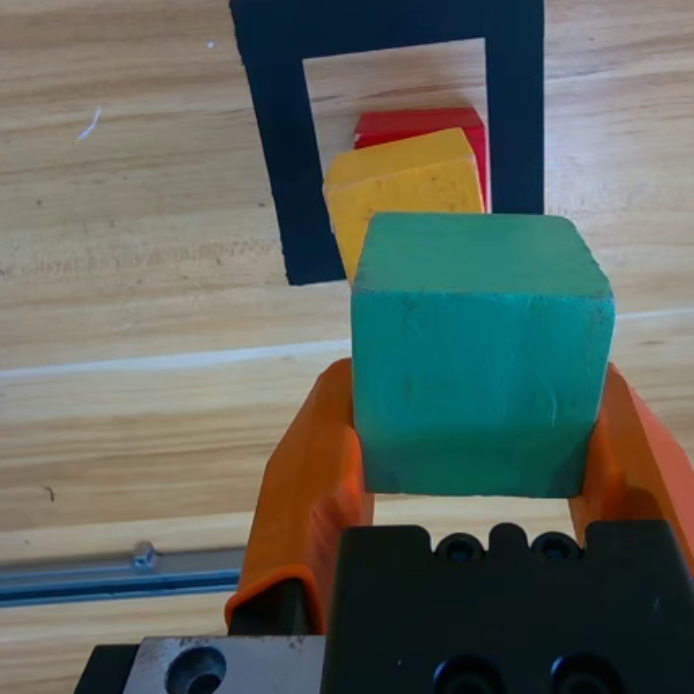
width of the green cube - 4.0 cm
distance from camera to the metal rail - 31.9 cm
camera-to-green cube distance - 10.0 cm
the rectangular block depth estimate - 15.9 cm
